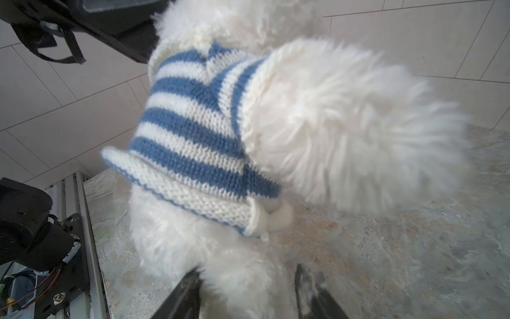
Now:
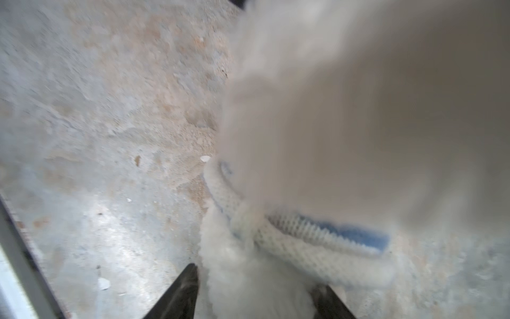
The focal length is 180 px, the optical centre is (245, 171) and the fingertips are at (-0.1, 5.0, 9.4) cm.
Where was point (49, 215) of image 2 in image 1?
[120, 299]
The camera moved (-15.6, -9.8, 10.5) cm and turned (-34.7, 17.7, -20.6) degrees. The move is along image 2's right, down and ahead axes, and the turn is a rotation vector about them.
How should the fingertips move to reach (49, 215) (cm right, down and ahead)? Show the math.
In image 1: (120, 299)
Lens distortion: small, but non-square pixels can throw off triangulation
Depth by eye ≈ 12.5 cm
Right of the camera ≈ -13.7 cm
Down from the camera ≈ 2.8 cm
Offset = (right, down, depth) − fingertips = (-13.7, 2.8, 12.5) − (-0.1, 5.0, 9.4) = (-13.6, -2.2, 3.1) cm
Would closing now pinch that exact spot? no
